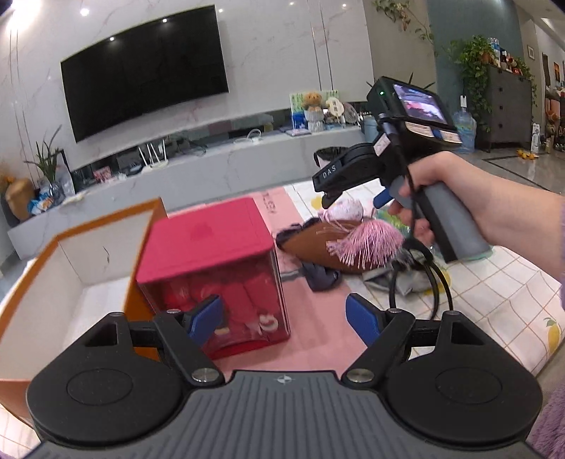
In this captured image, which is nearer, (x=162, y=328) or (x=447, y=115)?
(x=162, y=328)

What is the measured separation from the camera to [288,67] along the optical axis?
161.0 centimetres

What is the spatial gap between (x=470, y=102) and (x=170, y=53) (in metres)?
2.707

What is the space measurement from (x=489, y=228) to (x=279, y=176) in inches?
64.69

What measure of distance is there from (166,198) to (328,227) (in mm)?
1544

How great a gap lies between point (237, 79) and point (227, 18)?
48.9 centimetres

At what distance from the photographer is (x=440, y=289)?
0.269 metres

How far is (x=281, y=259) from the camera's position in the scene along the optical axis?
36.6 cm

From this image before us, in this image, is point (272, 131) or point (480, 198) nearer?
point (480, 198)

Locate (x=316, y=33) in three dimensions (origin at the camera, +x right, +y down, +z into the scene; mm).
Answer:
(243, -1519, 1507)

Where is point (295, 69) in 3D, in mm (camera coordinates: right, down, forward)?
(82, -1218, 1628)

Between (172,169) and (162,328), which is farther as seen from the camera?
(172,169)

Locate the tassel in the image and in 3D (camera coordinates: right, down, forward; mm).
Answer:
(366,241), at (102, 5, 312)

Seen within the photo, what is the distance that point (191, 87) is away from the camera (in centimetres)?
144.9

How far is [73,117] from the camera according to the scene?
4.183 ft

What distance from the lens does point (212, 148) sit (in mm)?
1702

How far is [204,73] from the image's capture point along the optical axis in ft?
4.684

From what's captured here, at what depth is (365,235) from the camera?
0.320 metres
